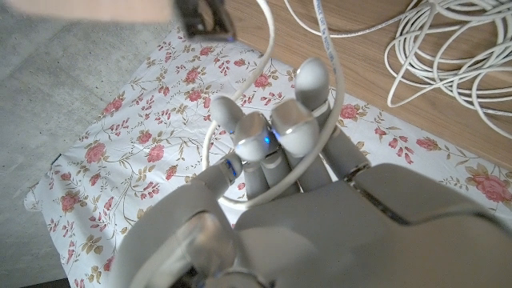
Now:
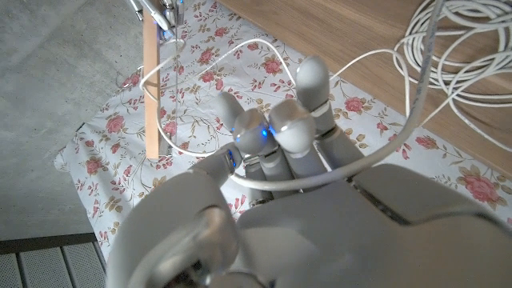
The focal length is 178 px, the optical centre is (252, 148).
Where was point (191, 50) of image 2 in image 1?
[176, 70]
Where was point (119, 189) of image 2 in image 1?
[99, 225]
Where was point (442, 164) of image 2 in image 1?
[447, 165]
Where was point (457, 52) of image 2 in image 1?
[452, 49]
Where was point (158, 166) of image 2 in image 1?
[143, 196]
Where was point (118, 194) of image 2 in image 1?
[97, 232]
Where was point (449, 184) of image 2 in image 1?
[459, 186]
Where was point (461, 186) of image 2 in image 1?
[472, 187]
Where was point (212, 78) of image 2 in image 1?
[199, 96]
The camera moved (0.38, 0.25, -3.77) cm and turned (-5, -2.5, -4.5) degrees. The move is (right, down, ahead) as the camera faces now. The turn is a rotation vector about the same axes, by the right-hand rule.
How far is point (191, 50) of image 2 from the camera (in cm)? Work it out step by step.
Same point in image 1: (176, 70)
Lens distortion: small, but non-square pixels can throw off triangulation
Depth by eye ≈ 75.7 cm
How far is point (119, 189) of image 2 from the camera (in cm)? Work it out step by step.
Same point in image 1: (99, 225)
Lens distortion: small, but non-square pixels can throw off triangulation
Depth by eye ≈ 60.5 cm
